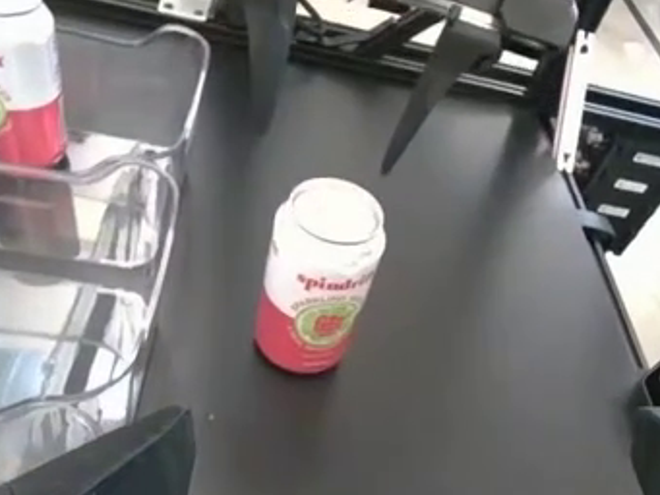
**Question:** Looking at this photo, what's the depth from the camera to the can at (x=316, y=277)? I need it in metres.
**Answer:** 0.354

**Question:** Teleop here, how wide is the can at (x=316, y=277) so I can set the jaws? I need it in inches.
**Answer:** 2.4

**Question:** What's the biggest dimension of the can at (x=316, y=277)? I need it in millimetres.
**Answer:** 127

